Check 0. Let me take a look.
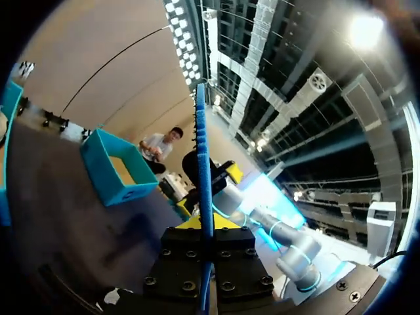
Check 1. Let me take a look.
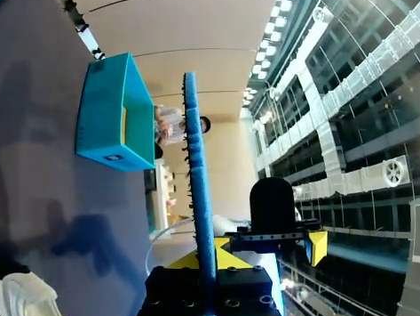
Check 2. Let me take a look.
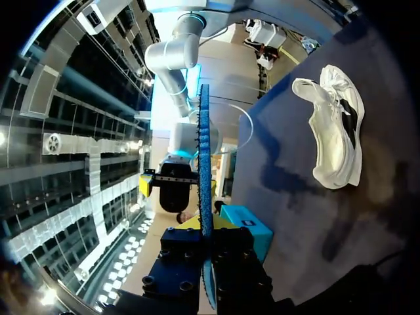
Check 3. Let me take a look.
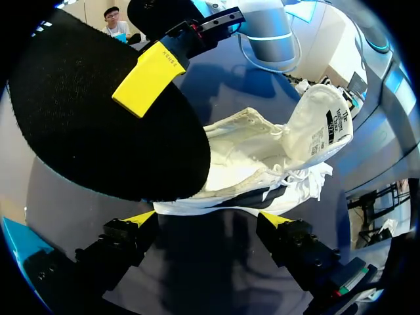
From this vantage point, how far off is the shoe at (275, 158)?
0.2 m

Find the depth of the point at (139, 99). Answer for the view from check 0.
1.8 m

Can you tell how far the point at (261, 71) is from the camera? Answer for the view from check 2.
2.2 m

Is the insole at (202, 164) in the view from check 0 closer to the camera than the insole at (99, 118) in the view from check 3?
no

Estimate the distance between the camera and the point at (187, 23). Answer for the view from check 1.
1.5 m

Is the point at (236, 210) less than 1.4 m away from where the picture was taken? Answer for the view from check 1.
no

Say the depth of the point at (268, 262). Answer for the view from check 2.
0.4 m

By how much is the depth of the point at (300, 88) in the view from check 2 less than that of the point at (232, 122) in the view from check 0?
7.0 m

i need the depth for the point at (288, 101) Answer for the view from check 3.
0.3 m

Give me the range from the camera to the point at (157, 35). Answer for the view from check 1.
1.6 m

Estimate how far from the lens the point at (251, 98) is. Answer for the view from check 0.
5.2 m

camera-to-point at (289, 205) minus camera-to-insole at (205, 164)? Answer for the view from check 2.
0.3 m

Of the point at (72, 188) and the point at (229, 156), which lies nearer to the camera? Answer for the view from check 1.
the point at (72, 188)

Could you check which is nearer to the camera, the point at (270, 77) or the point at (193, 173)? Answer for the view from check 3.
the point at (193, 173)

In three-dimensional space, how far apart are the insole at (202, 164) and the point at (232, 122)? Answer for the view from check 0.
7.5 m

